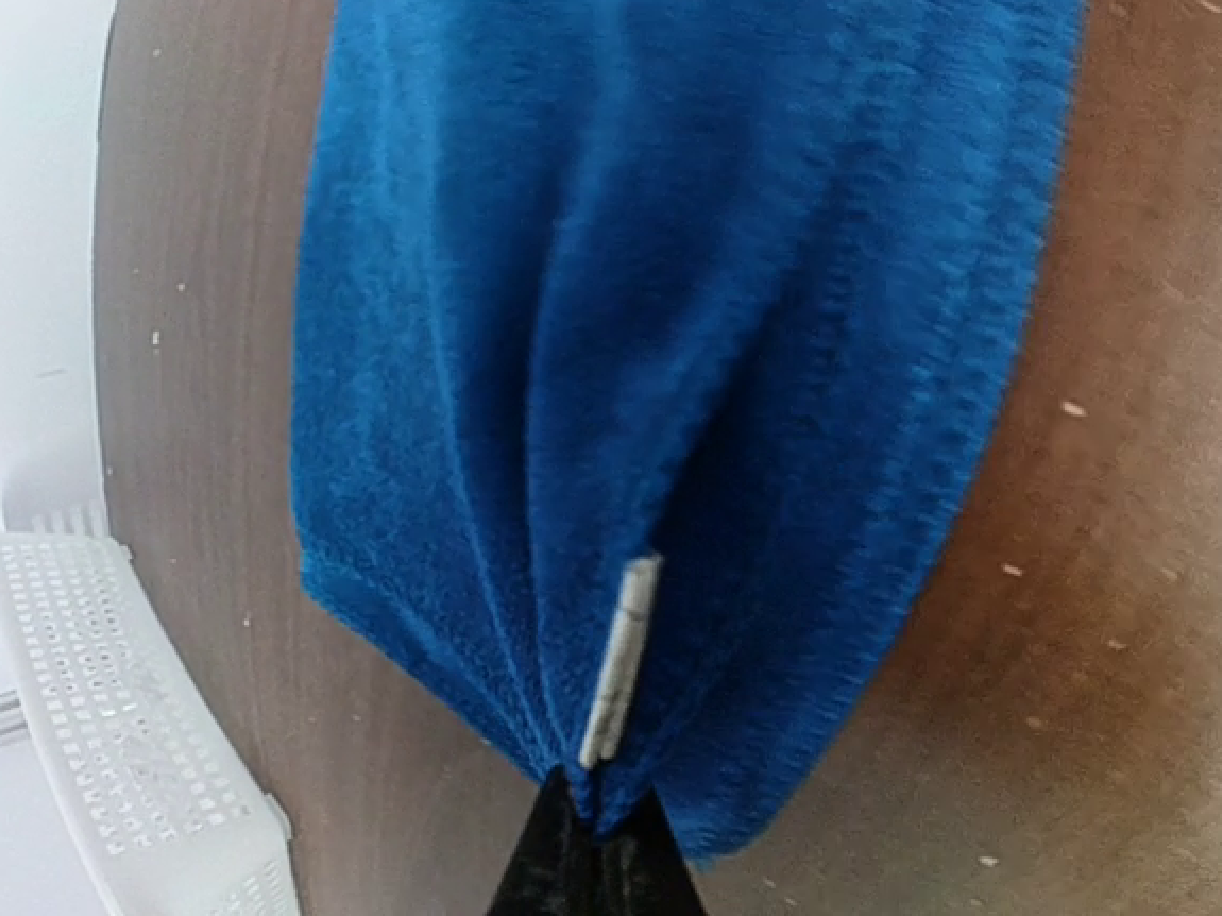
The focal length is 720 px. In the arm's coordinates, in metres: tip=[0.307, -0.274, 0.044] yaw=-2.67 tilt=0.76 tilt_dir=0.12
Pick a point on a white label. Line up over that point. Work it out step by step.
White label: at (621, 657)
Going straight down, the gripper lands at: (686, 733)
Error right in the image ≈ -0.004 m
Error up in the image ≈ 0.018 m
Image right, in the arm's axes = (cos(yaw), sin(yaw)) = (cos(-2.67), sin(-2.67)) = (-0.891, -0.454)
Image up, in the arm's axes = (-sin(yaw), cos(yaw)) = (0.454, -0.891)
Move = error right · image right + error up · image up = -0.004 · (-0.891, -0.454) + 0.018 · (0.454, -0.891) = (0.012, -0.014) m
New position = tip + move = (0.307, -0.274) + (0.012, -0.014) = (0.319, -0.288) m
Length of the move = √(0.012² + (-0.014)²) = 0.018 m
Lined up to begin with (within 0.02 m)? 0.018 < 0.02, so yes
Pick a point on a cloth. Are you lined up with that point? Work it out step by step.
Cloth: at (679, 279)
Going straight down, the gripper lands at: (686, 733)
Error right in the image ≈ -0.006 m
Error up in the image ≈ 0.072 m
Image right, in the arm's axes = (cos(yaw), sin(yaw)) = (cos(-2.67), sin(-2.67)) = (-0.891, -0.454)
Image up, in the arm's axes = (-sin(yaw), cos(yaw)) = (0.454, -0.891)
Move = error right · image right + error up · image up = -0.006 · (-0.891, -0.454) + 0.072 · (0.454, -0.891) = (0.038, -0.061) m
New position = tip + move = (0.307, -0.274) + (0.038, -0.061) = (0.345, -0.335) m
Length of the move = √(0.038² + (-0.061)²) = 0.072 m
Lined up (within 0.02 m)? 0.072 ≥ 0.02, so no
